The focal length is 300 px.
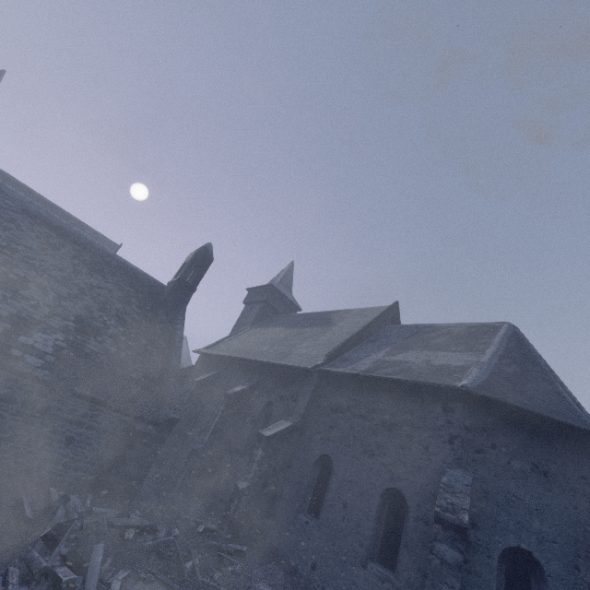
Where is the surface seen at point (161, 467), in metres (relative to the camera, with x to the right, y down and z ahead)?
(-7.49, 9.71, 16.58)

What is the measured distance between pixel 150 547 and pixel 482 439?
9524 millimetres

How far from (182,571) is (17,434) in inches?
243

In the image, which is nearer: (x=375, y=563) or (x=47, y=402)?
(x=375, y=563)

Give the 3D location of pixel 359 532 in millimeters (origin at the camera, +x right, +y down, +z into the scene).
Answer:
(1926, 7035, 8742)

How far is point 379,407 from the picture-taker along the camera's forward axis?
10.6 m

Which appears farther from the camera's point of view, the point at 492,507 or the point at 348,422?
the point at 348,422

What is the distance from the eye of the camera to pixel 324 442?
37.2ft

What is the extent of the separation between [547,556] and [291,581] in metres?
7.08

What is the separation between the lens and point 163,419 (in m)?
11.0

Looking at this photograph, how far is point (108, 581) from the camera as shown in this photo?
20.9 feet

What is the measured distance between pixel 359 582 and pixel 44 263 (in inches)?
620

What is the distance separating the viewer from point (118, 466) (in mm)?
9898

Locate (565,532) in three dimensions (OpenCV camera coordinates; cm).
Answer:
(658, 577, 717)

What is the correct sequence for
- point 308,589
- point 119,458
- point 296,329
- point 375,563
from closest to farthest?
point 375,563, point 308,589, point 119,458, point 296,329

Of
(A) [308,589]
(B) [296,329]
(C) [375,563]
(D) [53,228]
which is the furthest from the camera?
(B) [296,329]

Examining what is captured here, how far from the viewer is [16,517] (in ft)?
21.8

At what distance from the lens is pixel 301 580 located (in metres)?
9.10

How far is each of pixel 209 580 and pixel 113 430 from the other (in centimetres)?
555

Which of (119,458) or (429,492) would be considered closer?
(429,492)

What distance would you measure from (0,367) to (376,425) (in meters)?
11.7

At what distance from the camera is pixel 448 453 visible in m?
8.34

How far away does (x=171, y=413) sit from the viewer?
11.3 metres
